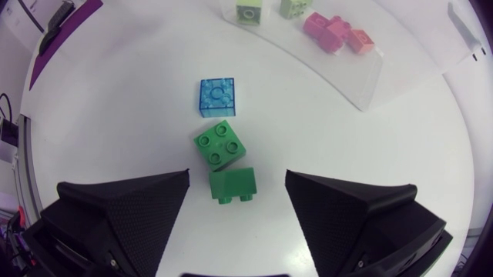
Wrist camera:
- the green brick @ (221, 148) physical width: 3.1 cm
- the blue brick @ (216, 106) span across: 3.1 cm
